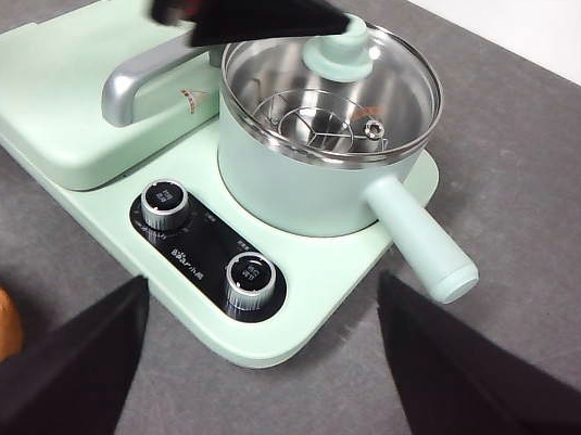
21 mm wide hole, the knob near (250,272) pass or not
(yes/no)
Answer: no
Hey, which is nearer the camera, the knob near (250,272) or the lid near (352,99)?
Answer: the knob
